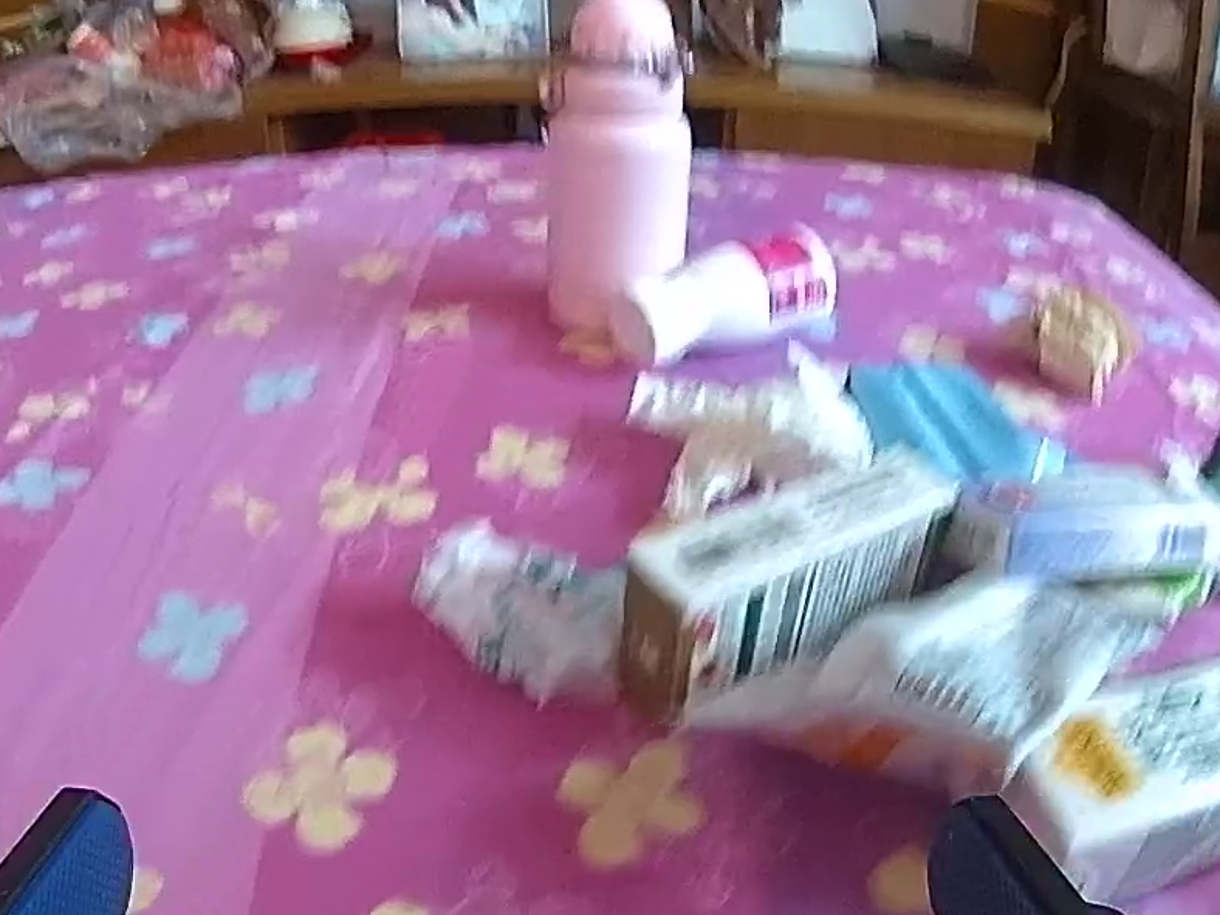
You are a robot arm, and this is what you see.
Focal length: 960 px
1. If the two were slid sideways, each keeping its distance from the camera, until they overlapped in the picture, which of the white wrapper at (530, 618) or the pink bottle at (616, 143) would be partly hidden?
The pink bottle.
2. Once the image is turned upside down by a half-turn rotation, is the white bottle at (754, 290) on the left or right of the white wrapper?
Left.
3. A person stands across from the camera looking straight at it. To that person, is the white bottle at (754, 290) on the right or left side of the white wrapper?
Left.
4. When painting this scene from back to front, would the white wrapper be painted before the pink bottle at (616, 143)?
No.
